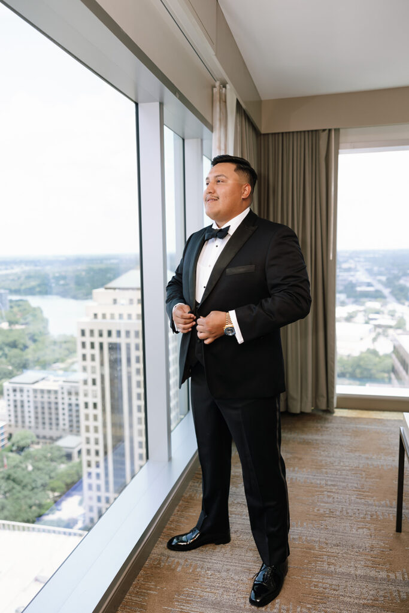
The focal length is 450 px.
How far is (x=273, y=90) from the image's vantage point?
3.57 metres

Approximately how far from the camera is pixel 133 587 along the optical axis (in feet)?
5.98

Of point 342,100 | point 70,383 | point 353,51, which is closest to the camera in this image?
point 70,383

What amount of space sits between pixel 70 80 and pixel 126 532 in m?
2.05

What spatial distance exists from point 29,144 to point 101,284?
81cm

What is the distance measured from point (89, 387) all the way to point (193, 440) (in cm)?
89

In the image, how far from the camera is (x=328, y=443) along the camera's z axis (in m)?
3.29

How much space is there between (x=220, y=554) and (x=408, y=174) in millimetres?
3324

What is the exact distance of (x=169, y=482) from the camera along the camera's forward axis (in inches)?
94.3

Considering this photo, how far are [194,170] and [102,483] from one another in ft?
6.86

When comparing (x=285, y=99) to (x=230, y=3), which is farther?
(x=285, y=99)

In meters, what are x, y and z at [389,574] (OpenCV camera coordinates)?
(0.78, 1.12, 1.90)

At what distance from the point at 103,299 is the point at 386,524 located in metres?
1.86

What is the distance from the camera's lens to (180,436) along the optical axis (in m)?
3.07

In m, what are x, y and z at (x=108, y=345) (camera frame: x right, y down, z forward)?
(-0.53, 0.22, 2.50)

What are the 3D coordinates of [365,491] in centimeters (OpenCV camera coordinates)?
(92, 106, 260)

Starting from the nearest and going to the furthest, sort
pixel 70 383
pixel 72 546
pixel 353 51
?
pixel 72 546
pixel 70 383
pixel 353 51

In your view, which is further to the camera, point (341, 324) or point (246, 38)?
point (341, 324)

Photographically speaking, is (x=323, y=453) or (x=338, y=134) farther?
(x=338, y=134)

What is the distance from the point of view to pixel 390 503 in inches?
97.3

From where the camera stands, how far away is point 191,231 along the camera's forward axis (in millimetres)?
3219

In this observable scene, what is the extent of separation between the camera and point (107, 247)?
2428 mm

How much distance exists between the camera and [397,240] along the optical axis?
3.93 metres
